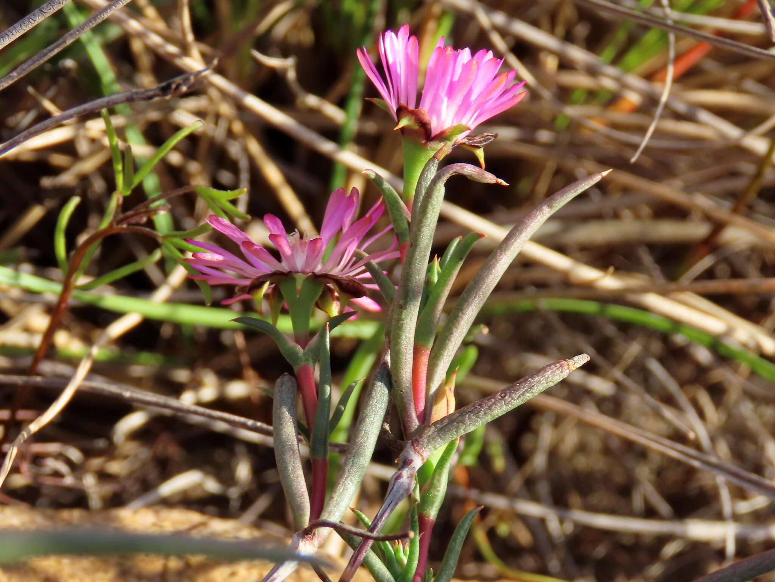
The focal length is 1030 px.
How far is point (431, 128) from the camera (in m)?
0.121
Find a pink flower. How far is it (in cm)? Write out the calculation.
Position in the image: (298, 253)
Opposite edges: (190, 264), (394, 243)
Size in the image = √((394 − 190)² + (264 − 243)²) = 205 px
Real size ≈ 2.4 cm
Depth = focal length × real size ÷ size in the image = 1030 × 2.4 ÷ 205 = 12.1 cm
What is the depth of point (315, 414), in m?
0.117
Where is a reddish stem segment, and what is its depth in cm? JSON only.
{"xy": [420, 380], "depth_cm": 11.9}
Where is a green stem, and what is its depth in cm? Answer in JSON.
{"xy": [413, 166], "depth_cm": 12.4}
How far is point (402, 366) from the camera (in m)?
0.115
